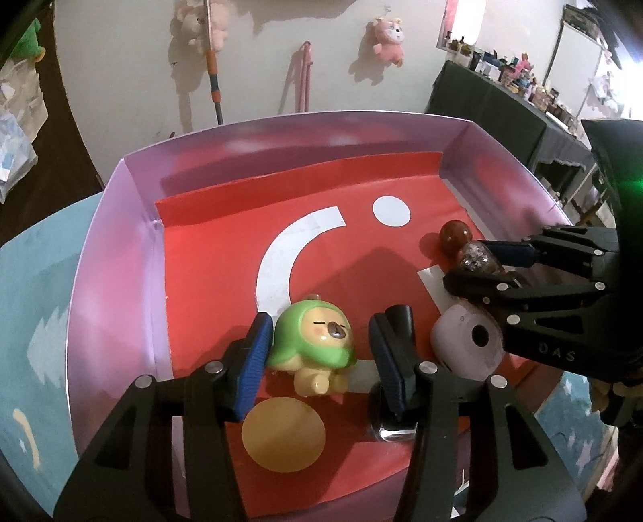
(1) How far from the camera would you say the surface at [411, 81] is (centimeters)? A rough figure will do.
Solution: ~100 cm
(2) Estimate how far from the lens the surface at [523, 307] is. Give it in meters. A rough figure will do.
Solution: ~0.09 m
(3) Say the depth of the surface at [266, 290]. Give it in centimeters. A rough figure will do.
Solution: ~15 cm
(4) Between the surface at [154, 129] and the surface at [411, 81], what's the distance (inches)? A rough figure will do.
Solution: ~50 in
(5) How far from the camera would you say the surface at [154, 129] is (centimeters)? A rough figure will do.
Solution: ~81 cm
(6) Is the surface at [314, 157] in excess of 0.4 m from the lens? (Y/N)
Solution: N
